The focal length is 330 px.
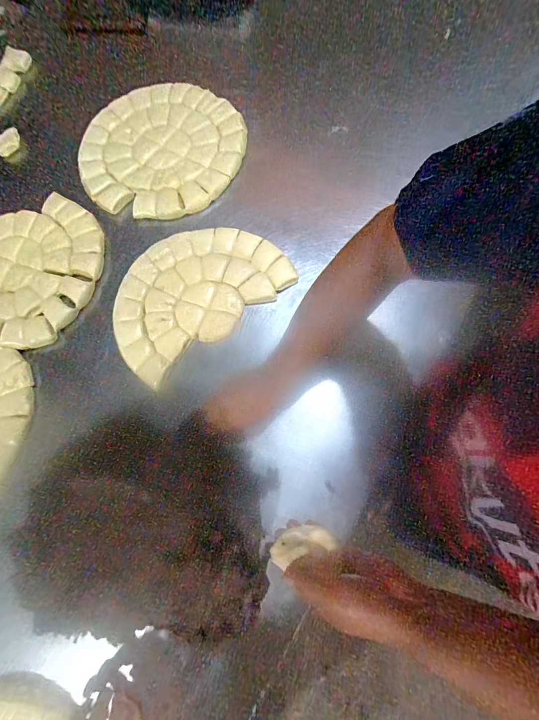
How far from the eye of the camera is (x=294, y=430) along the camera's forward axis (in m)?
0.555

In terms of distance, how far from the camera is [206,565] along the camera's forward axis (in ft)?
1.566

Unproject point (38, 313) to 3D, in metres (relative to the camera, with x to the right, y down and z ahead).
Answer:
(-0.413, -0.083, 0.599)

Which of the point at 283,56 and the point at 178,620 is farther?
the point at 283,56

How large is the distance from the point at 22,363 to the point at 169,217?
371 millimetres

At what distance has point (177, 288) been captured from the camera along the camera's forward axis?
600 mm

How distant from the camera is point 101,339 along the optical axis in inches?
23.13

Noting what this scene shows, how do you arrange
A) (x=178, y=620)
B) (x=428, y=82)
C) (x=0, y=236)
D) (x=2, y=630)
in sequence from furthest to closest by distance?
(x=0, y=236) → (x=2, y=630) → (x=178, y=620) → (x=428, y=82)

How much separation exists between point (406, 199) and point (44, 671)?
2.532 feet

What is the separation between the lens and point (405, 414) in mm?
518

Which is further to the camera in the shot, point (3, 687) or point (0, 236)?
point (0, 236)

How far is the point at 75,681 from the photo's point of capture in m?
0.474

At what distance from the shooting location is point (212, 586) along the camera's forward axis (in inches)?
18.46

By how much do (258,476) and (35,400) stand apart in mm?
399

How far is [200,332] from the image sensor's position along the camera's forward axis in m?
0.585

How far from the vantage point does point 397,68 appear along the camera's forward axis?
1.284 ft

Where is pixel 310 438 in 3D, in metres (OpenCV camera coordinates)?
(0.067, 0.130, 0.552)

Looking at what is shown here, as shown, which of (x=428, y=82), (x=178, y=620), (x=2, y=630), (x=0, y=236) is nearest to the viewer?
(x=428, y=82)

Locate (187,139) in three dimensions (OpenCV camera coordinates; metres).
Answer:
(-0.168, -0.450, 0.683)

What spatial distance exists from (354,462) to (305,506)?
105mm

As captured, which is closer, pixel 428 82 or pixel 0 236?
pixel 428 82

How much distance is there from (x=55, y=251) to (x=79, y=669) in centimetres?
67.6

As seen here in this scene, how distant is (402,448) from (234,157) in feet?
2.041
